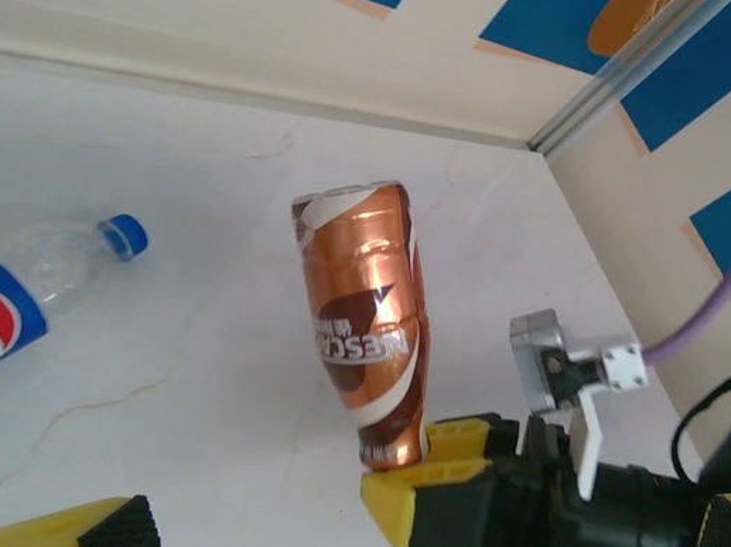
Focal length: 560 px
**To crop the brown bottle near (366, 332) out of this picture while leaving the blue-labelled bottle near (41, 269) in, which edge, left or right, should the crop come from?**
right

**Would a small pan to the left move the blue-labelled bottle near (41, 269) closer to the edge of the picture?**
no

